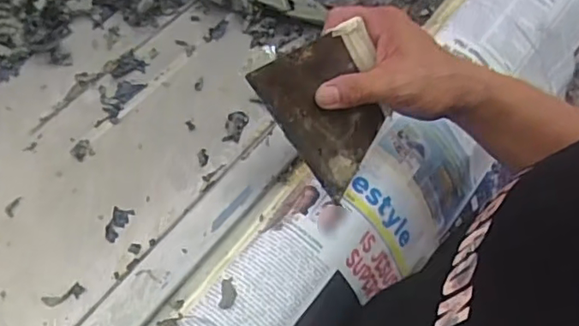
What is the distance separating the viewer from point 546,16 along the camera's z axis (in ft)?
2.16

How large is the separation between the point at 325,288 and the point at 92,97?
0.27 metres

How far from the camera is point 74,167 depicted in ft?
1.66

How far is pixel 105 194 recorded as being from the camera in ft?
1.62

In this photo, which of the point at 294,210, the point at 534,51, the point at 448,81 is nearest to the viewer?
the point at 448,81

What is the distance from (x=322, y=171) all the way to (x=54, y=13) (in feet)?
1.06

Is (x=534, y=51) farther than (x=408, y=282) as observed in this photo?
Yes

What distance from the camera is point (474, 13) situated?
646mm

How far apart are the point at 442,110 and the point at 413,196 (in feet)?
0.38

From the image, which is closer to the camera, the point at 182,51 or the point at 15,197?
the point at 15,197

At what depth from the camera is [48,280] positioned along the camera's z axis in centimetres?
45.6

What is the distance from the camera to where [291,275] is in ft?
1.55

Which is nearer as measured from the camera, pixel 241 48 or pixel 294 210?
pixel 294 210

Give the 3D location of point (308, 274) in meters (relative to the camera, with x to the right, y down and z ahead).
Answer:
(0.015, 0.091, 0.477)

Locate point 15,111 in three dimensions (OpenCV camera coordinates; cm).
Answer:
(-25.1, -4.7, 52.6)

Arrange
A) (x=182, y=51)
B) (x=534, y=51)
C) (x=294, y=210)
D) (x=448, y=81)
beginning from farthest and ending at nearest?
(x=534, y=51), (x=182, y=51), (x=294, y=210), (x=448, y=81)

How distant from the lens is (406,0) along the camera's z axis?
64.1 cm

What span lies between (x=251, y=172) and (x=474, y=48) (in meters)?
0.27

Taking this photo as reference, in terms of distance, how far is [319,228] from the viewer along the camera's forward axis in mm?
495

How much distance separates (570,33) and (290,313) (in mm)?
485

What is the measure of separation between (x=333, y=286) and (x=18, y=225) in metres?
0.27

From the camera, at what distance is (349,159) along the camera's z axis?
1.581 feet

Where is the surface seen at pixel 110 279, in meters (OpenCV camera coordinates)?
(-0.143, 0.093, 0.461)
